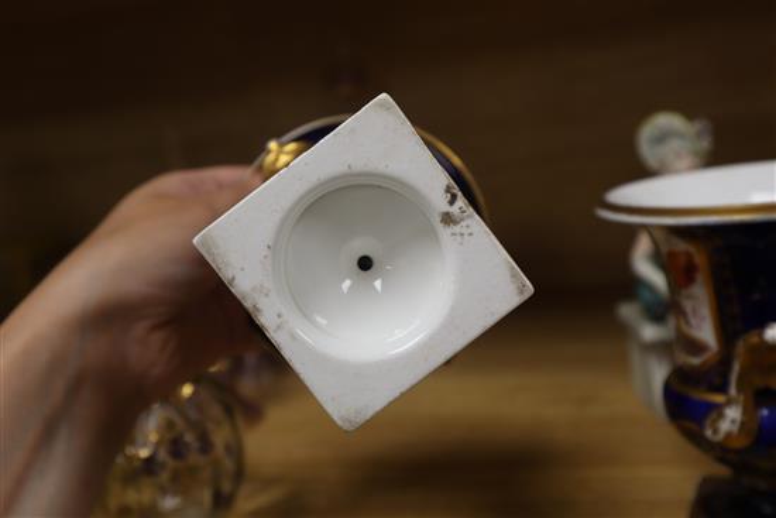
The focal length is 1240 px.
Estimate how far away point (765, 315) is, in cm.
47.5
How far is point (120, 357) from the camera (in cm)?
51.2
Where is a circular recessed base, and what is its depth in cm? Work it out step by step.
Position in the image: (364, 271)
Edge pixels: (342, 187), (387, 353)
Apparent span = √((387 − 342)² + (353 − 187)²) = 172 px
Actual span ≈ 5.8 cm
Distance = focal length × actual span ÷ apparent span = 1240 × 5.8 ÷ 172 = 41.8 cm
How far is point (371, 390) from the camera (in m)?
0.40
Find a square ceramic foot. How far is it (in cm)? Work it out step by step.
Position in the image: (364, 264)
Edge pixels: (280, 174), (452, 354)
Apparent span = √((452 − 280)² + (354 − 174)²) = 249 px
Actual span ≈ 8.1 cm
Distance = focal length × actual span ÷ apparent span = 1240 × 8.1 ÷ 249 = 40.3 cm
